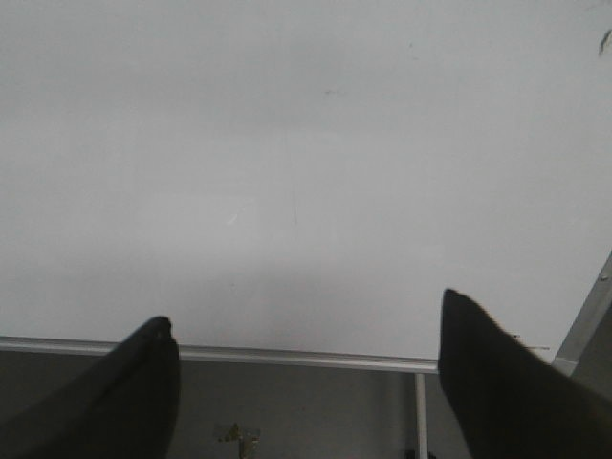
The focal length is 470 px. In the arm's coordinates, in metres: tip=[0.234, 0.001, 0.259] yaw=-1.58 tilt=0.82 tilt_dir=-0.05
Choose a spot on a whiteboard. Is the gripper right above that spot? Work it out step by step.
Whiteboard: pixel (273, 176)
Spot straight below the gripper: (299, 441)
Offset right in the image ≈ -0.019 m
Offset up in the image ≈ 0.147 m
Image right, in the arm's axes = (cos(yaw), sin(yaw)) = (cos(-1.58), sin(-1.58)) = (-0.009, -1.000)
Image up, in the arm's axes = (-sin(yaw), cos(yaw)) = (1.000, -0.009)
Move = offset right × image right + offset up × image up = -0.019 × (-0.009, -1.000) + 0.147 × (1.000, -0.009) = (0.147, 0.018) m
Target = tip + move = (0.234, 0.001) + (0.147, 0.018) = (0.381, 0.019) m
Length of the move = √(0.147² + 0.018²) = 0.148 m
Lined up (within 0.02 m)? 0.148 ≥ 0.02, so no
